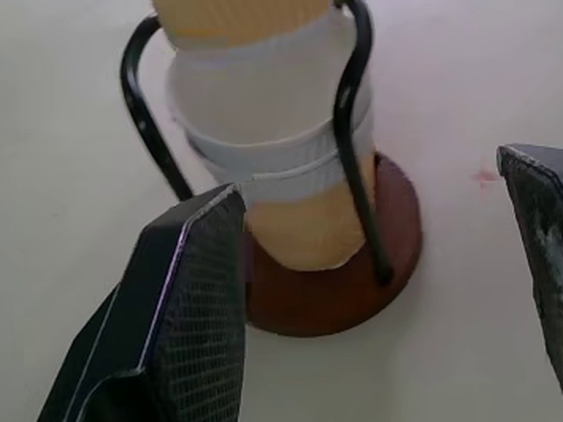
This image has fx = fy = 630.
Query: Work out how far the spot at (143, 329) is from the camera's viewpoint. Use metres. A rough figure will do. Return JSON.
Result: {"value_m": 0.07}
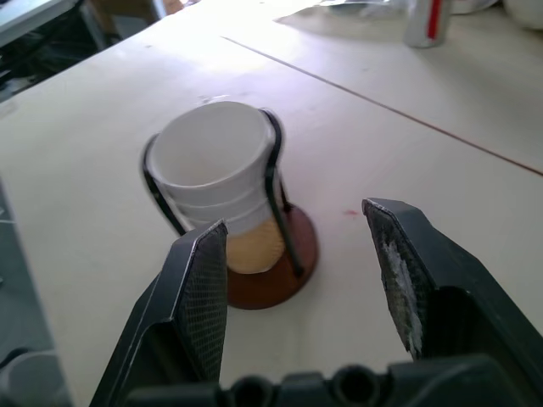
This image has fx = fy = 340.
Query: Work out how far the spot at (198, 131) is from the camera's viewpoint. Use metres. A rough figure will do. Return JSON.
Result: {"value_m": 0.21}
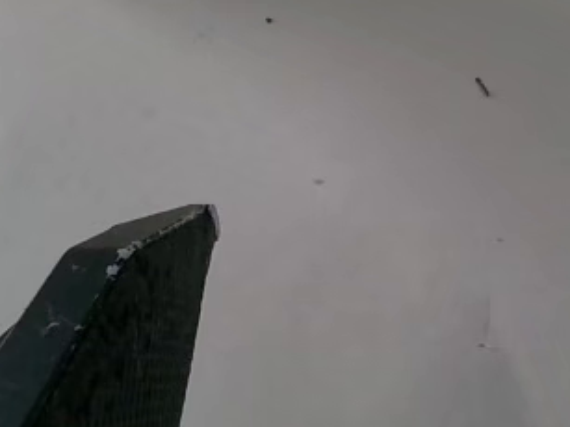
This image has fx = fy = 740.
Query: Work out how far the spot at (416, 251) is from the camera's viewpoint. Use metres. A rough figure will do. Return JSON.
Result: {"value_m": 0.14}
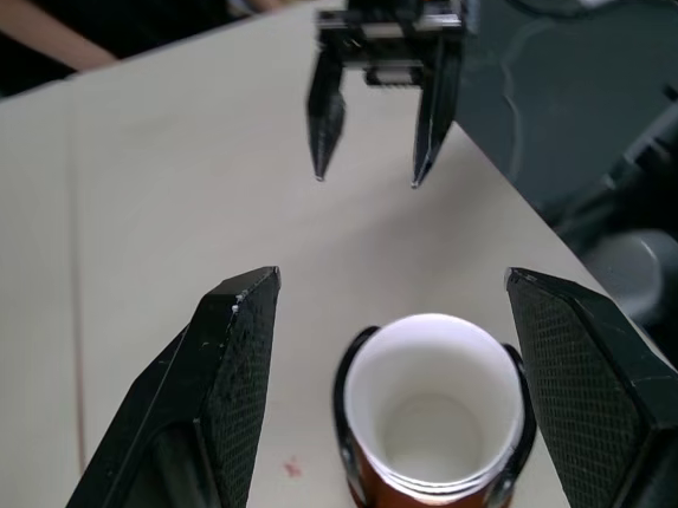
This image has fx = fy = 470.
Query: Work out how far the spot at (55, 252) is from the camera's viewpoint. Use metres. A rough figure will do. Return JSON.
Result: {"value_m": 0.43}
